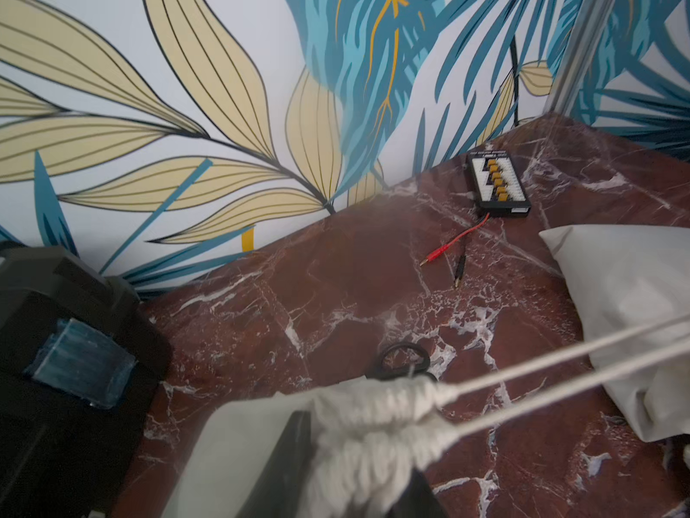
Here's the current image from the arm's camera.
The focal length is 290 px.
depth from camera for the point at (267, 264)
[inches]
Answer:
17.1in
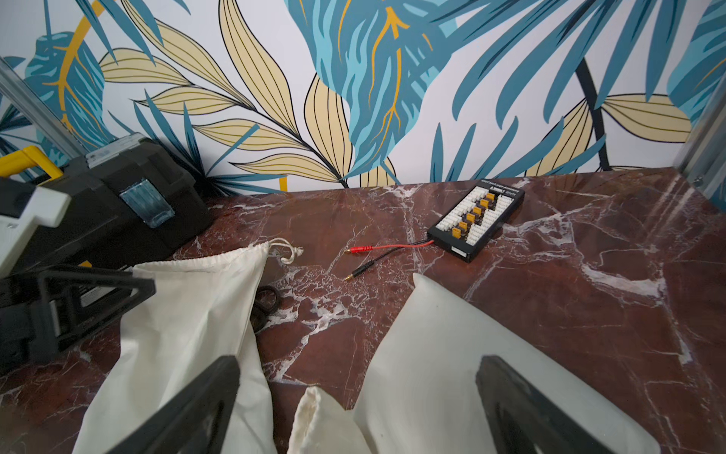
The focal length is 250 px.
depth from camera for the point at (412, 33)
[inches]
Answer:
14.2in
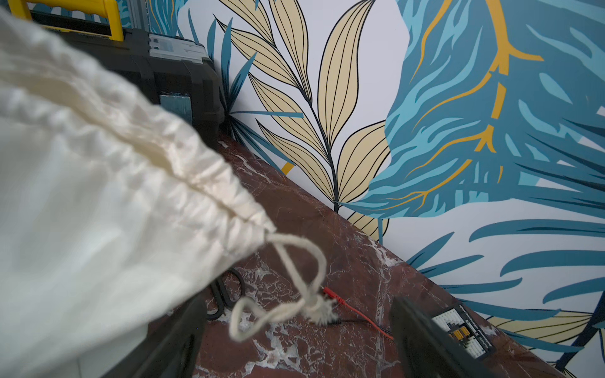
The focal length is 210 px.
depth from camera for the point at (540, 207)
[inches]
Answer:
11.7in
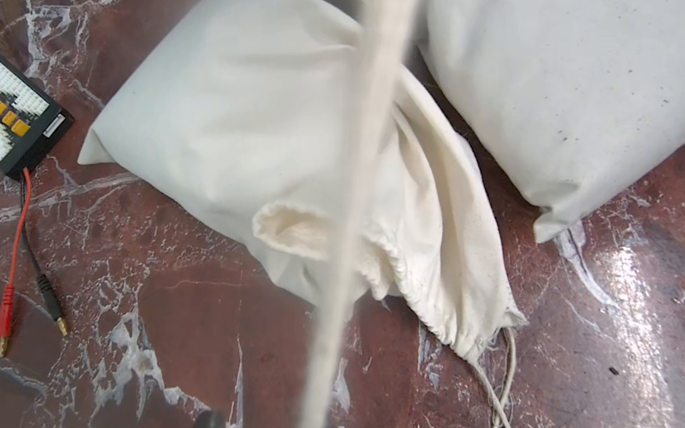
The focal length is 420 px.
depth from camera for the point at (668, 62)
[inches]
Answer:
8.8in
